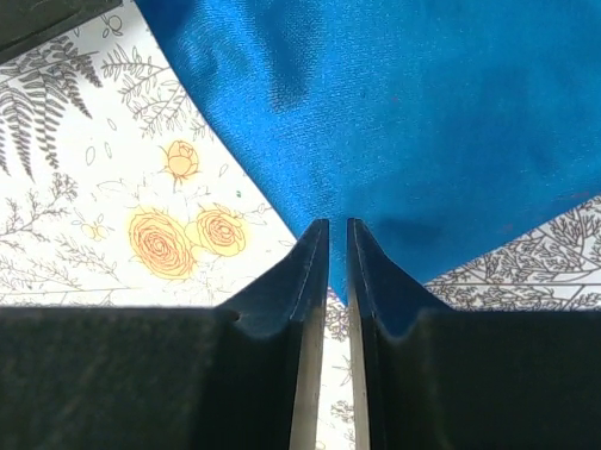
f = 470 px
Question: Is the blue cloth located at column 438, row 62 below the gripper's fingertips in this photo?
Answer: no

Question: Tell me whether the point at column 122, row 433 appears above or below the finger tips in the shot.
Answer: below

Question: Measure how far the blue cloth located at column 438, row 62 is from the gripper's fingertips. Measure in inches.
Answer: 2.5 in

